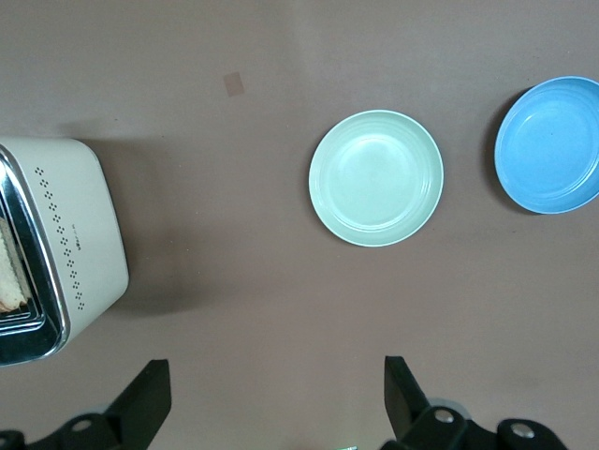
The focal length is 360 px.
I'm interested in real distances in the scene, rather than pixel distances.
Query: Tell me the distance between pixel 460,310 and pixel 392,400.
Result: 0.534 m
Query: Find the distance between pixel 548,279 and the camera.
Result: 0.604 m
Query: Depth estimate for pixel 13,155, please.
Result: 0.362 m
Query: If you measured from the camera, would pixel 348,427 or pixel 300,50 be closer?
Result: Pixel 300,50
